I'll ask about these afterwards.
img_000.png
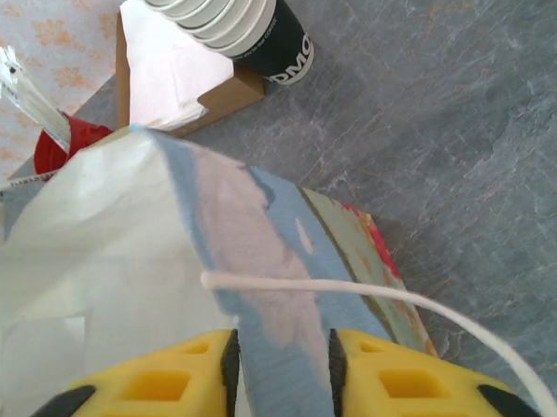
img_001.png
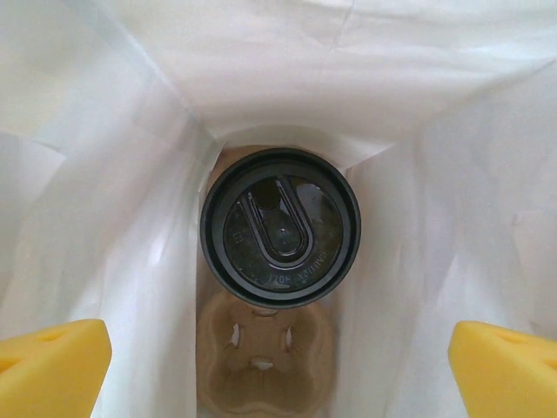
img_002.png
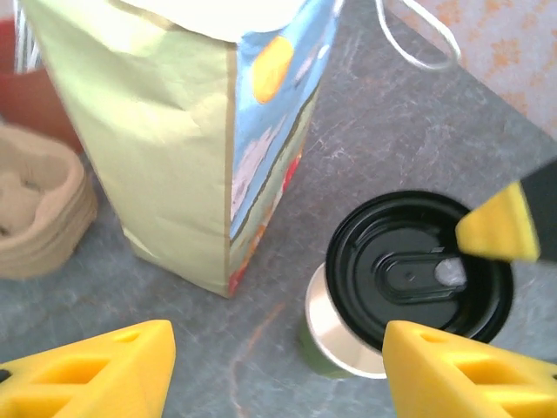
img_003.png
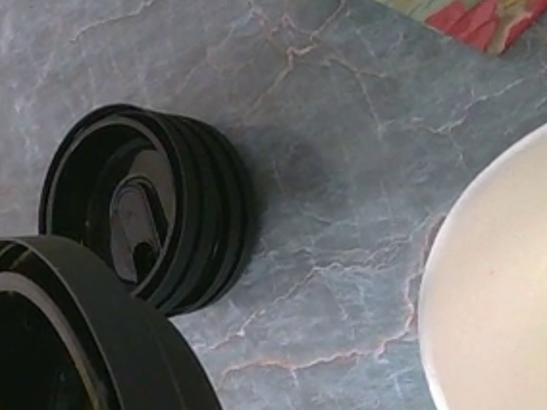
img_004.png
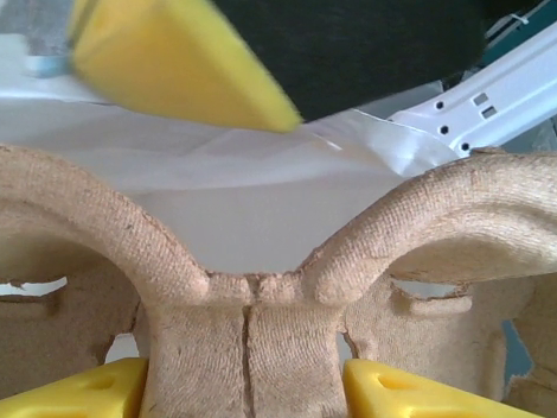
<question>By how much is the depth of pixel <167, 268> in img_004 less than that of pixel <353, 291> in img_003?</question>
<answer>24.0 centimeters</answer>
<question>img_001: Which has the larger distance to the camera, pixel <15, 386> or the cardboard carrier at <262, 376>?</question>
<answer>the cardboard carrier at <262, 376></answer>
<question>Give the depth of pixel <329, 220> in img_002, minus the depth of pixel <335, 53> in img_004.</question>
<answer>33.4 centimeters</answer>
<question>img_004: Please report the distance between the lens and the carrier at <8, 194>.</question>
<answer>about 6.4 centimeters</answer>
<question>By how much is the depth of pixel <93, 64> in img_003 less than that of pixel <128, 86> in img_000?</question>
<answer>12.7 centimeters</answer>
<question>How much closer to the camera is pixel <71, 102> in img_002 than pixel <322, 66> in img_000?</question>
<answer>21.8 centimeters</answer>
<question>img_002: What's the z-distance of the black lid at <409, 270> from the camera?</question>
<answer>about 18.4 centimeters</answer>
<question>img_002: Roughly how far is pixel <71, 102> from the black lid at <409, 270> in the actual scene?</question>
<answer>about 20.3 centimeters</answer>
